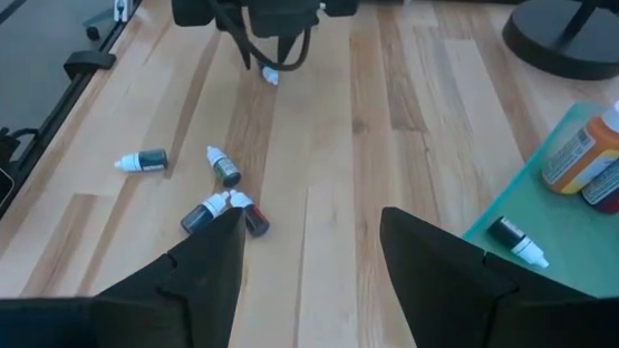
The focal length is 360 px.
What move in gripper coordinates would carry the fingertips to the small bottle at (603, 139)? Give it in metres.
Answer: right 0.251m, then down 0.032m, then forward 0.181m
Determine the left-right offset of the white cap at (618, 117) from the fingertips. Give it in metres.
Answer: right 0.252m
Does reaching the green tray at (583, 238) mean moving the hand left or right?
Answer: right
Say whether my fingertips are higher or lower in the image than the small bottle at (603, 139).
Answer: lower
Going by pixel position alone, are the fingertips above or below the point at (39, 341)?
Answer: above
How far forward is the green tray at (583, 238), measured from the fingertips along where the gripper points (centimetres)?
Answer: around 17.5cm
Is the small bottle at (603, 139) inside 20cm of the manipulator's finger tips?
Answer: no
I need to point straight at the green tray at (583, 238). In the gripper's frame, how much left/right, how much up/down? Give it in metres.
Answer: right 0.257m, then down 0.120m
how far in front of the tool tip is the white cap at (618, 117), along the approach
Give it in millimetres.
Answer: around 176mm
